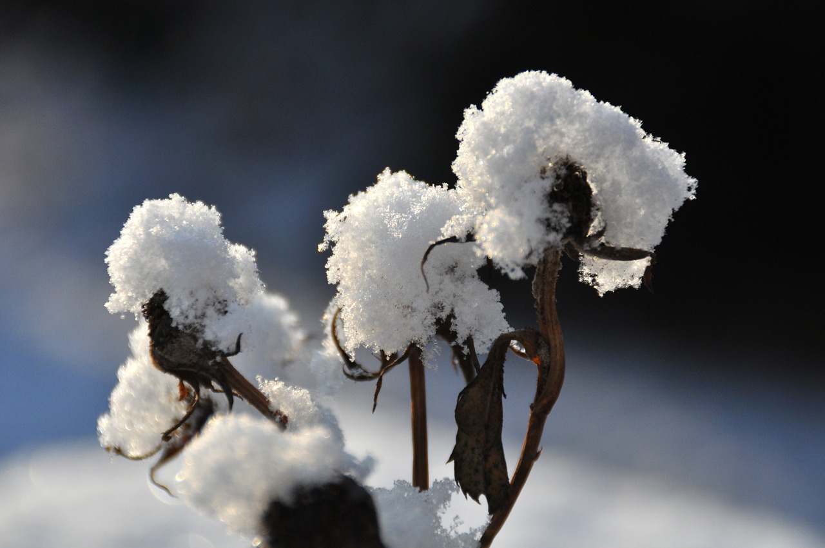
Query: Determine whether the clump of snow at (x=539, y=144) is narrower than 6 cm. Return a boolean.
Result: true
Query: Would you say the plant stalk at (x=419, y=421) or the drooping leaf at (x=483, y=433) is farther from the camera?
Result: plant stalk
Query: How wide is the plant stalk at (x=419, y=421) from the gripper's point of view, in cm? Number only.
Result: 0.3
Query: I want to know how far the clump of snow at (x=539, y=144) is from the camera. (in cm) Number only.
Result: 12.1
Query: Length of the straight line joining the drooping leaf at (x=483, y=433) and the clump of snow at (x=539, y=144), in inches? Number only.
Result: 1.9
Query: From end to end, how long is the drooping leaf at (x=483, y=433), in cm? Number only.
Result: 2.9
